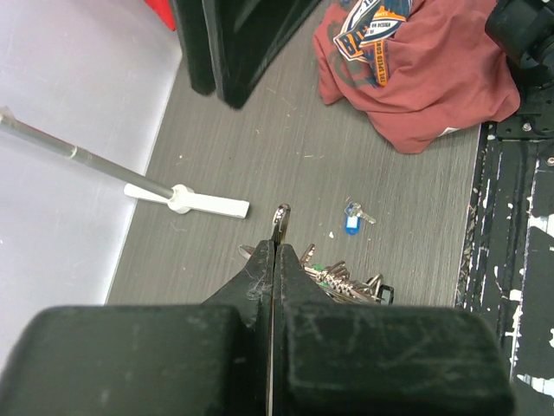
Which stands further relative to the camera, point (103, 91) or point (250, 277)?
point (103, 91)

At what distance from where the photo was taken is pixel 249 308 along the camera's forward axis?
0.076 m

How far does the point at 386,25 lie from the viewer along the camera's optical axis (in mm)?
514

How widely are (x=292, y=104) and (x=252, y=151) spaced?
0.121m

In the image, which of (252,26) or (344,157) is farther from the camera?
(344,157)

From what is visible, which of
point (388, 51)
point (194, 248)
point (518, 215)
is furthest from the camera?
point (194, 248)

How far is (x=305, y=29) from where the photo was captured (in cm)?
69.7

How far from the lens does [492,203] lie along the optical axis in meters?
0.452

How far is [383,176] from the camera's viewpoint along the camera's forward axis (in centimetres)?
53.6

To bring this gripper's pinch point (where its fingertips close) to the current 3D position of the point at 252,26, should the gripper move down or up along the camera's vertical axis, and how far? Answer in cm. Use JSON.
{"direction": "up", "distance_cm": 10.1}

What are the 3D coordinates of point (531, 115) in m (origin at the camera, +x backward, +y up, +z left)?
(-0.446, 0.125, -0.340)

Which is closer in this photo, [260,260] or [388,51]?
[260,260]

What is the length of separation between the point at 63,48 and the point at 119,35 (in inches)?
5.36

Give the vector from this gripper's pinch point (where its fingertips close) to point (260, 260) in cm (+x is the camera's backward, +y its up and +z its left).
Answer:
(3.4, 0.0, 0.3)

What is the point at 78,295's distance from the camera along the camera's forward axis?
755 mm

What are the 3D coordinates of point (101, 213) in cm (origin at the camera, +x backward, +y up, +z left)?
(-78.0, -0.9, 40.7)

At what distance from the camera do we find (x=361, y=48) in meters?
0.532

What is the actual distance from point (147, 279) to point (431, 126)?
24.73 inches

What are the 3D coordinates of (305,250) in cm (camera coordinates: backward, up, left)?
(-57.1, -6.9, -4.7)

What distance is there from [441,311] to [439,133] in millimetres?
510

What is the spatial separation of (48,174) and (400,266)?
0.685 metres

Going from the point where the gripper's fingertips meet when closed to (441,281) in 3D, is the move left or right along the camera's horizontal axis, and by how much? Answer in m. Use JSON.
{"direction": "right", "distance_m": 0.227}

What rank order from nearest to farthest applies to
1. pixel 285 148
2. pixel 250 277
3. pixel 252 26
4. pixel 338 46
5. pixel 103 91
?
pixel 250 277 < pixel 252 26 < pixel 338 46 < pixel 285 148 < pixel 103 91

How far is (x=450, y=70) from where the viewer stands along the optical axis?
48.4 centimetres

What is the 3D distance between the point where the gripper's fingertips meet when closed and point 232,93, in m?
0.077

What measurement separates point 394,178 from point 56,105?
66.2 cm

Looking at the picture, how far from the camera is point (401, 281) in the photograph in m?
0.484
